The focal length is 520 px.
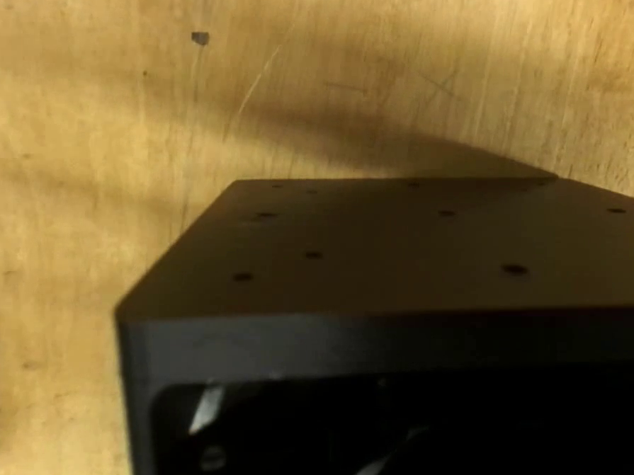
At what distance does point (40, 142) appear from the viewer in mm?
204

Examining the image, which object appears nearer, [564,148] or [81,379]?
[564,148]

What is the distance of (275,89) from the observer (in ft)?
0.652

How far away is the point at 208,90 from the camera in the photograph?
0.199 meters

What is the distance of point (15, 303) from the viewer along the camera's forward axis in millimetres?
220

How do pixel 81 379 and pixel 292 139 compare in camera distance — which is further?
pixel 81 379

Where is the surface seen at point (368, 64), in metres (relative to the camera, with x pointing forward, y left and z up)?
(0.196, -0.020, 0.066)

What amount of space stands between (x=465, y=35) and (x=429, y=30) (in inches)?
0.55

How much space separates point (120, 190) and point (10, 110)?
0.046 meters

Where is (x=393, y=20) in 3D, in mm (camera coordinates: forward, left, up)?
(192, -29, 81)

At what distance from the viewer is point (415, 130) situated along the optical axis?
0.203 m

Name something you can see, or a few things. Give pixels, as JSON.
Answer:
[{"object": "basket", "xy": [391, 338]}]

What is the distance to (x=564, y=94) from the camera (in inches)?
7.84

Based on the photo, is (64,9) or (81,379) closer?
(64,9)

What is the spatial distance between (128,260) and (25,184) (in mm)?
46

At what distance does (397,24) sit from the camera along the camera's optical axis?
19.3 cm

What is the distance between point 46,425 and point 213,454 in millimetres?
181

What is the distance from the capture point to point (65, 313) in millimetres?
221
